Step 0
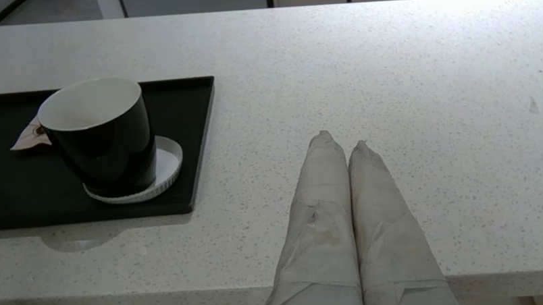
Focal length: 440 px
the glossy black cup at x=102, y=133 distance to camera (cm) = 39.0
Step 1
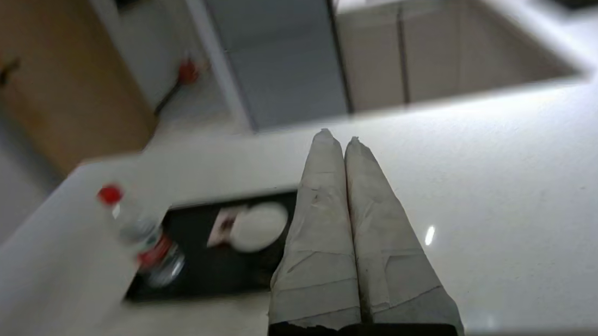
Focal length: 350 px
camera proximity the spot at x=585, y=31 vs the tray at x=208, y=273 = tray at x=208, y=273
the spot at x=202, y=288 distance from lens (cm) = 62.1
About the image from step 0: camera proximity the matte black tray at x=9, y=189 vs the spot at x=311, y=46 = matte black tray at x=9, y=189
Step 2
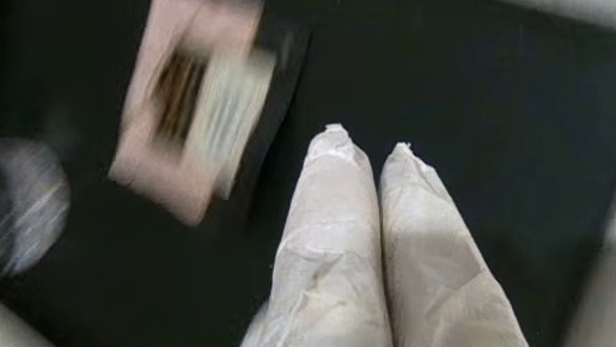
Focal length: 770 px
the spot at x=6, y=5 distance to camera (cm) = 46.8
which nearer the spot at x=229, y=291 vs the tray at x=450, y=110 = tray at x=450, y=110
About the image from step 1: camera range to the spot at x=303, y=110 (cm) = 212.6
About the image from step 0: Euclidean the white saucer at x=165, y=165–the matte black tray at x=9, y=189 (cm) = 17.1
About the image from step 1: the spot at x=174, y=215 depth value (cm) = 80.0
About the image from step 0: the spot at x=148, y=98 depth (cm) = 60.1
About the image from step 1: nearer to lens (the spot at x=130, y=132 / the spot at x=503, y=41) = spot at x=503, y=41
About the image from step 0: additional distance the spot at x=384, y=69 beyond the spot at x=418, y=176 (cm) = 16.9
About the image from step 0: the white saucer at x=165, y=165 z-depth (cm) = 47.4
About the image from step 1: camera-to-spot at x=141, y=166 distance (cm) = 103.2
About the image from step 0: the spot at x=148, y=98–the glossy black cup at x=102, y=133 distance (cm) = 21.9
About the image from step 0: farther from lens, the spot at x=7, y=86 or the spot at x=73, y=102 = spot at x=7, y=86
